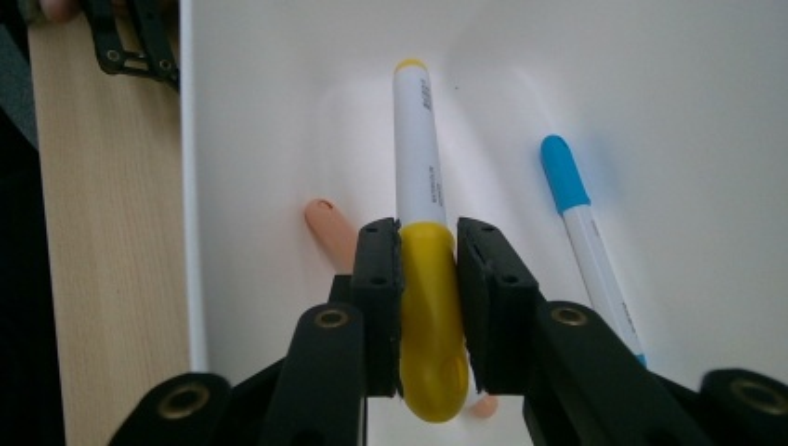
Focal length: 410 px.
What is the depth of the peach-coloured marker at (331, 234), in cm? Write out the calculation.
Physical size ≈ 2.0 cm
Opposite edges: (318, 244), (350, 222)
Size in pixels = √((350 − 318)² + (244 − 222)²) = 39 px
Depth = focal length × physical size / size in pixels = 410 × 2.0 / 39 = 21.0 cm
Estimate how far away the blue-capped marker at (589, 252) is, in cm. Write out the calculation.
Physical size ≈ 1.5 cm
Opposite edges: (576, 257), (604, 247)
Size in pixels = √((604 − 576)² + (257 − 247)²) = 30 px
Depth = focal length × physical size / size in pixels = 410 × 1.5 / 30 = 20.5 cm
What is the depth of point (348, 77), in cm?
24.3
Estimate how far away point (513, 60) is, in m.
0.251
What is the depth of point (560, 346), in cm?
6.2
